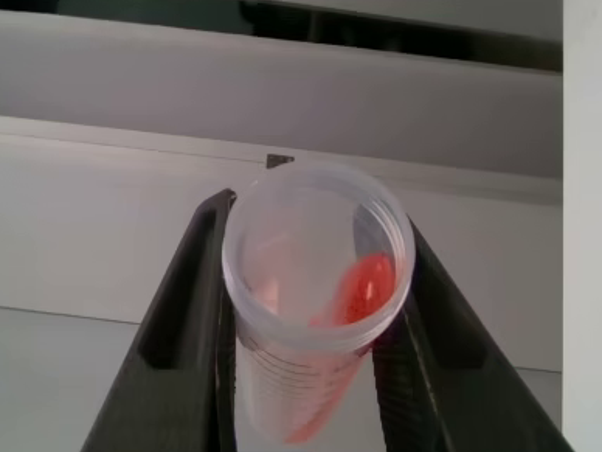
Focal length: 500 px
How far is the spot at (x=100, y=359) from where the picture was taken, in centimetres?
99.4 centimeters

How far away from the viewer does the spot at (x=41, y=328) sit, in centimetres?
99.5 centimeters

Give the depth of the spot at (x=567, y=16) relative to the camera. Measure in centimetres.
36.8 centimeters

Compute the norm of the vector from the spot at (x=543, y=163) to the spot at (x=41, y=328). Measure in centimetres.
109.6 centimeters

What's the distance from my viewpoint to the spot at (x=250, y=97), in centimetres?
97.3 centimeters

Range to the spot at (x=543, y=163), in centimetres?
108.2 centimeters

Depth estimate for the spot at (x=520, y=90), please. Measure in centimetres.
99.2 centimeters

Let me know the depth of the spot at (x=48, y=314). Measure in centimetres.
100.5 centimeters

